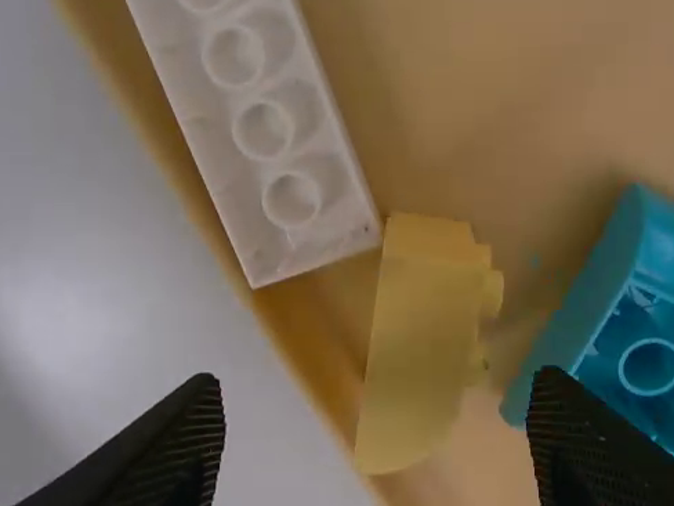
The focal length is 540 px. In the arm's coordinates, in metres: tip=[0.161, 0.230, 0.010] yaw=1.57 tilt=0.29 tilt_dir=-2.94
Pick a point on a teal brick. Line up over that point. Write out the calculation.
Teal brick: at (653, 324)
Spot straight below the gripper: (381, 363)
Error right in the image ≈ 0.056 m
Error up in the image ≈ 0.006 m
Image right, in the arm's axes = (cos(yaw), sin(yaw)) = (cos(1.57), sin(1.57)) = (0.001, 1.000)
Image up, in the arm's axes = (-sin(yaw), cos(yaw)) = (-1.000, 0.001)
Move = error right × image right + error up × image up = 0.056 × (0.001, 1.000) + 0.006 × (-1.000, 0.001) = (-0.006, 0.056) m
New position = tip + move = (0.161, 0.230) + (-0.006, 0.056) = (0.155, 0.286) m
Length of the move = √((-0.006)² + 0.056²) = 0.056 m
Lined up to begin with (within 0.02 m)? 0.056 ≥ 0.02, so no
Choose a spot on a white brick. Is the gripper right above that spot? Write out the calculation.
White brick: at (228, 53)
Spot straight below the gripper: (381, 363)
Error right in the image ≈ -0.033 m
Error up in the image ≈ 0.062 m
Image right, in the arm's axes = (cos(yaw), sin(yaw)) = (cos(1.57), sin(1.57)) = (0.001, 1.000)
Image up, in the arm's axes = (-sin(yaw), cos(yaw)) = (-1.000, 0.001)
Move = error right × image right + error up × image up = -0.033 × (0.001, 1.000) + 0.062 × (-1.000, 0.001) = (-0.062, -0.033) m
New position = tip + move = (0.161, 0.230) + (-0.062, -0.033) = (0.099, 0.197) m
Length of the move = √((-0.062)² + (-0.033)²) = 0.070 m
Lined up (within 0.02 m)? 0.070 ≥ 0.02, so no
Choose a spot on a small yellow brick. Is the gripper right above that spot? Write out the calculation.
Small yellow brick: at (420, 339)
Spot straight below the gripper: (381, 363)
Error right in the image ≈ 0.007 m
Error up in the image ≈ 0.005 m
Image right, in the arm's axes = (cos(yaw), sin(yaw)) = (cos(1.57), sin(1.57)) = (0.001, 1.000)
Image up, in the arm's axes = (-sin(yaw), cos(yaw)) = (-1.000, 0.001)
Move = error right × image right + error up × image up = 0.007 × (0.001, 1.000) + 0.005 × (-1.000, 0.001) = (-0.005, 0.007) m
New position = tip + move = (0.161, 0.230) + (-0.005, 0.007) = (0.156, 0.237) m
Length of the move = √((-0.005)² + 0.007²) = 0.009 m
Lined up (within 0.02 m)? 0.009 < 0.02, so yes
